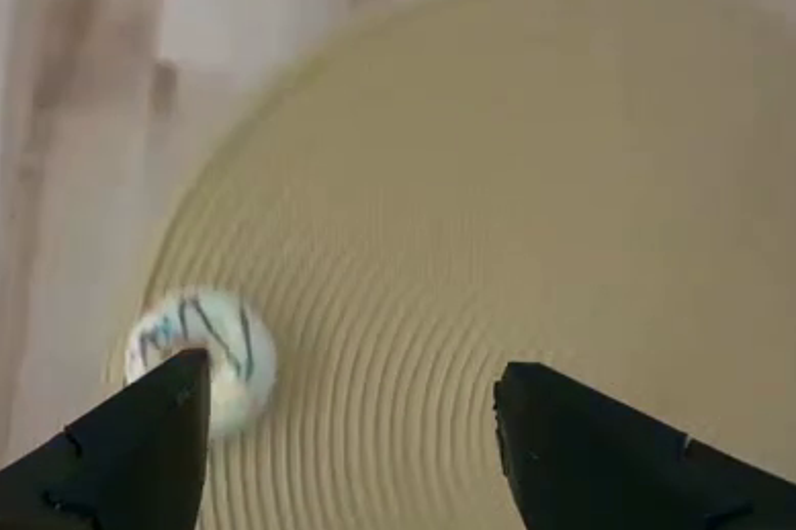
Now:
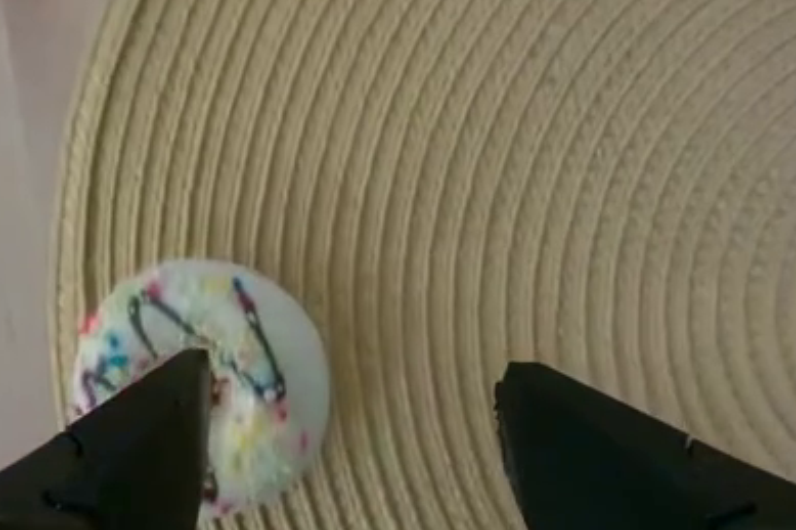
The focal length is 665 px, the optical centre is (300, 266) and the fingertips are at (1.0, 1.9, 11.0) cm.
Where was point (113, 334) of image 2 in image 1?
[166, 316]
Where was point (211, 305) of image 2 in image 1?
[224, 316]
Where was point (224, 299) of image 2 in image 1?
[231, 314]
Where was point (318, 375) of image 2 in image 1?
[270, 370]
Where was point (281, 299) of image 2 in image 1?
[261, 324]
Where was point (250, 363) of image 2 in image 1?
[237, 351]
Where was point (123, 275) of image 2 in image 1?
[170, 289]
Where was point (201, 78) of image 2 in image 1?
[248, 195]
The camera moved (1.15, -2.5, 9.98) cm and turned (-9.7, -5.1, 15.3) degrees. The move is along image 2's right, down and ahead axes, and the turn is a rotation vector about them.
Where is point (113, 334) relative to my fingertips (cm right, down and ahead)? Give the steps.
In image 1: (166, 316)
Lens distortion: small
With the camera's turn undone = (166, 316) rotated by (9.7, 5.1, -15.3) degrees = (229, 230)
Disparity in x = 229 − 113 = 116 px
Pixels from centre = 229 − 300 = -71 px
Depth = (focal length × move right − pixels from centre × move ahead) ÷ disparity = (665 × 1.15 − (-71) × 9.98) ÷ 116 = (764.75 − (-708.58)) ÷ 116 = 1473.33 ÷ 116 = 12.7 cm
Right of the camera = (x − centre x) × depth ÷ focal length = (113 − 300) × 12.7 ÷ 665 = -3.6 cm
Down from the camera = (y − centre y) × depth ÷ focal length = (334 − 266) × 12.7 ÷ 665 = 1.3 cm
From the fingertips = (right, down, depth) − fingertips = (-3.6, 1.3, 12.7) − (1.0, 1.9, 11.0) = (-4.6, -0.6, 1.7) cm
Is that point where the fingertips would close? no
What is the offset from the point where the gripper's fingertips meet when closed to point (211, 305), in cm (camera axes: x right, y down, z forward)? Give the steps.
In image 1: (224, 316)
Lens distortion: small
With the camera's turn undone = (224, 316) rotated by (9.7, 5.1, -15.3) degrees = (284, 215)
Disparity in y = 215 − 305 = -90 px
Pixels from centre = 215 − 266 = -51 px
Depth = (focal length × move down − pixels from centre × move ahead) ÷ disparity = (665 × (-2.5) − (-51) × 9.98) ÷ (-90) = (-1662.5 − (-508.98)) ÷ (-90) = -1153.52 ÷ (-90) = 12.8 cm
Right of the camera = (x − centre x) × depth ÷ focal length = (211 − 300) × 12.8 ÷ 665 = -1.7 cm
Down from the camera = (y − centre y) × depth ÷ focal length = (305 − 266) × 12.8 ÷ 665 = 0.8 cm
From the fingertips = (right, down, depth) − fingertips = (-1.7, 0.8, 12.8) − (1.0, 1.9, 11.0) = (-2.7, -1.1, 1.8) cm
Is that point where the fingertips would close? no
